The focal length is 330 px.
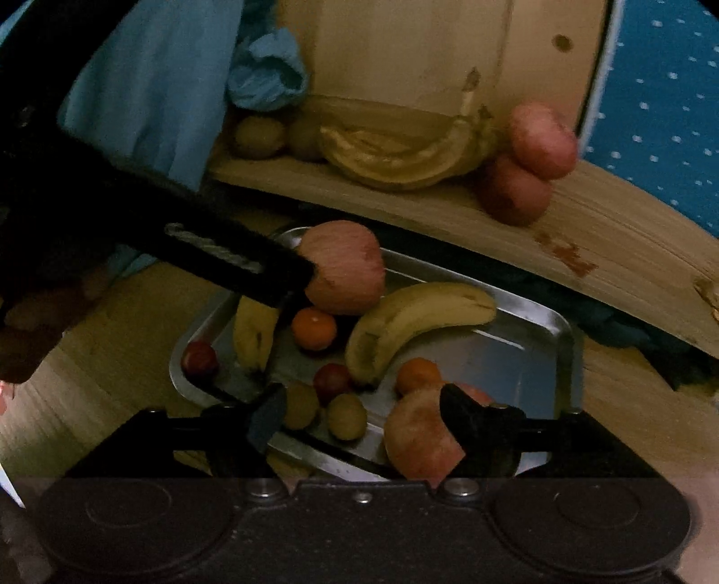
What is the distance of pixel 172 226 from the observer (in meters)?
0.08

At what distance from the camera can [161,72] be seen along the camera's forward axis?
21.6 cm

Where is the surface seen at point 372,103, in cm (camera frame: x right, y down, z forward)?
(0.8, -21.9, 30.7)

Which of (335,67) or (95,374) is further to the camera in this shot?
(335,67)

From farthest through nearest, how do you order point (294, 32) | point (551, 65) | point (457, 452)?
point (294, 32)
point (551, 65)
point (457, 452)

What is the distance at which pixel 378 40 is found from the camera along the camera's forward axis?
0.27 metres

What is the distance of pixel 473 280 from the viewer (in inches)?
11.21

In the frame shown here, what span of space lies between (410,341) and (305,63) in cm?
33.2

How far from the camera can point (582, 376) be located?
0.23 m

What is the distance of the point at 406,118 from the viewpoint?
303 millimetres

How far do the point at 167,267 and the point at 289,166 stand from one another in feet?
0.54

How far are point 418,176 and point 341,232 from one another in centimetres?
10.2

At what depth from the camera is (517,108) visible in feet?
0.72

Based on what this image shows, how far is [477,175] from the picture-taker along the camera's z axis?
11.20 inches

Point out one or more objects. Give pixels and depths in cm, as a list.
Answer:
- small green-brown fruit (346, 416): 19.6 cm

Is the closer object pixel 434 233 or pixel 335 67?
pixel 434 233

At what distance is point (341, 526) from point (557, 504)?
39 mm

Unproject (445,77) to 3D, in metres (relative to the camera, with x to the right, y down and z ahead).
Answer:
(0.083, -0.237, 0.274)
